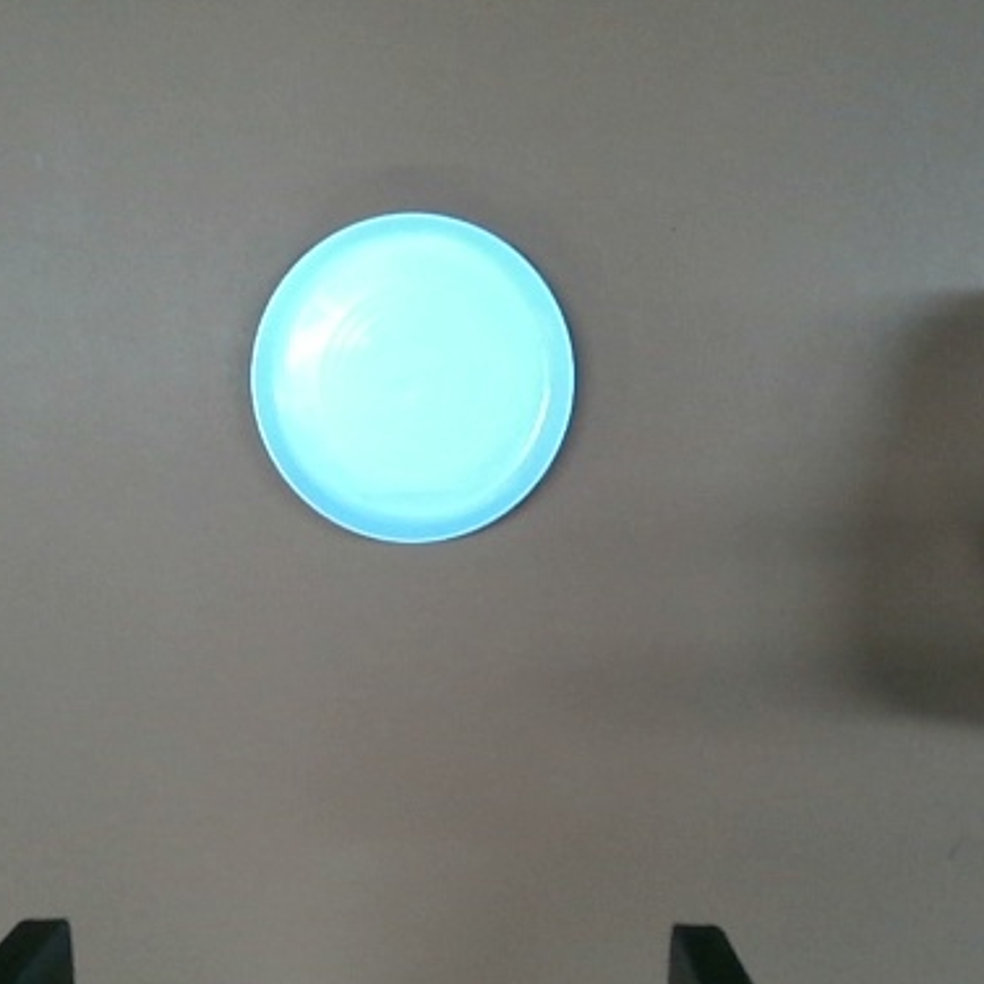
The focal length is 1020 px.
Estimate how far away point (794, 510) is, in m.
0.60
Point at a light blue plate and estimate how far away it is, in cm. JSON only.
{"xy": [411, 364], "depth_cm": 58.7}
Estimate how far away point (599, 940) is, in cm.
66.2
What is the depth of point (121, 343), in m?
0.60
